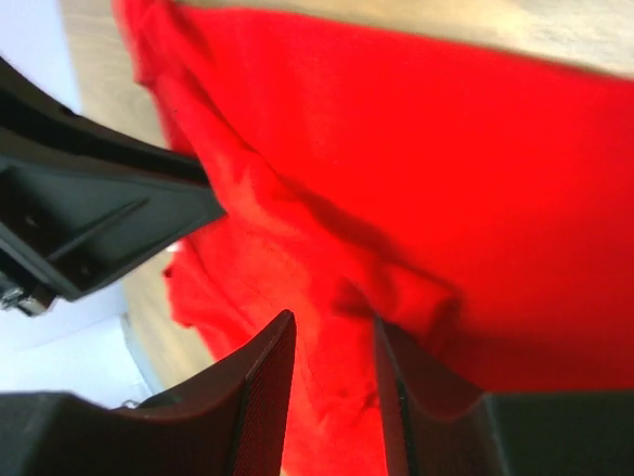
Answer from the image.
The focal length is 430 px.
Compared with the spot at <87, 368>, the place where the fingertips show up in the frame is higher.
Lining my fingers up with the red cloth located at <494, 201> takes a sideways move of 4.1 cm right.
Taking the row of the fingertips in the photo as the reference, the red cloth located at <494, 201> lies above it.
